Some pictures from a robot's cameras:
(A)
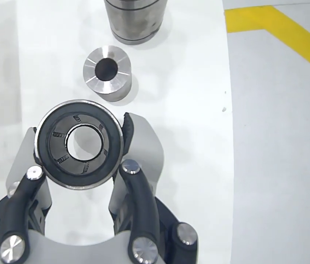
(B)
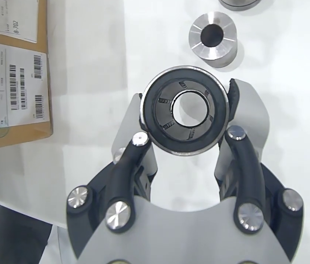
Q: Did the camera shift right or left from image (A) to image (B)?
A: left
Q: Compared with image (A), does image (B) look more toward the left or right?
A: left
